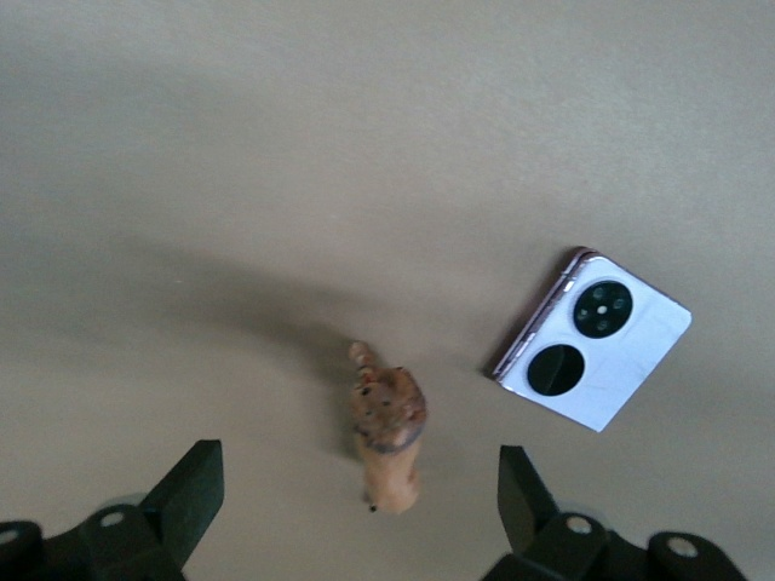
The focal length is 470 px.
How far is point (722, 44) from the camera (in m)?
0.208
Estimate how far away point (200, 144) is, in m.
0.204
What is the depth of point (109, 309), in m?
0.227
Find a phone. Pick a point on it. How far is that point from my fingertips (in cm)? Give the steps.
Where the fingertips would meet: at (361, 473), depth: about 16.4 cm
Phone: at (603, 327), depth: about 23.9 cm
Forward = object depth - fingertip depth = 23.9 - 16.4 = 7.5 cm
Right of the fingertips: about 11.9 cm
Down from the fingertips: about -4.6 cm
Straight-line distance = sqrt(forward^2 + right^2 + down^2) = sqrt(7.5^2 + 11.9^2 + (-4.6)^2) = 14.8 cm
